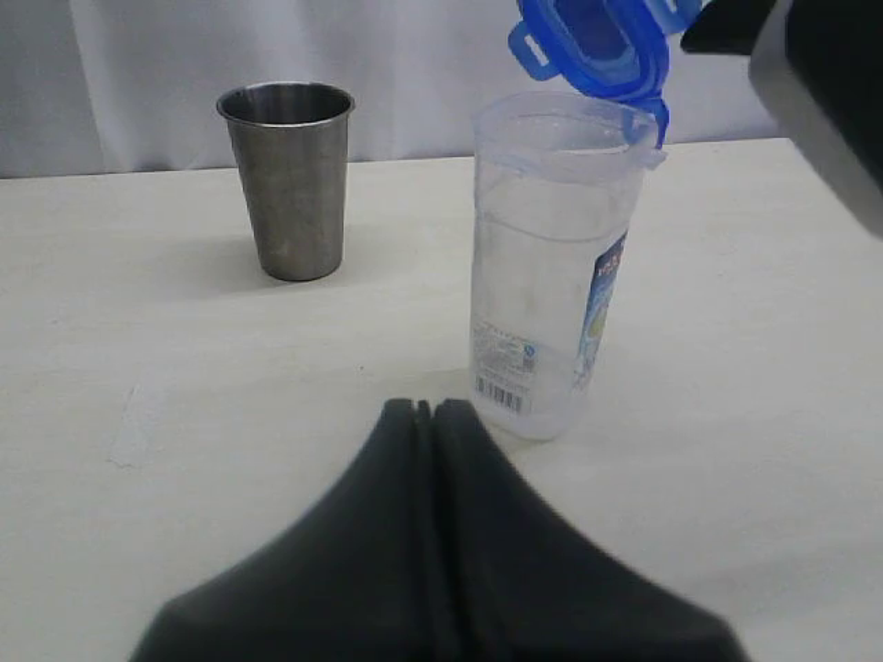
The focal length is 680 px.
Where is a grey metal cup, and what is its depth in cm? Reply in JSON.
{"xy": [305, 189], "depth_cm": 44.5}
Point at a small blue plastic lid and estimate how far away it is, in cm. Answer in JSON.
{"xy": [604, 44], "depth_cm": 25.7}
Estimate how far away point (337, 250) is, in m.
0.502
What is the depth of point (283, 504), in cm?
32.9
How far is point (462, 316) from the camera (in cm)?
46.3
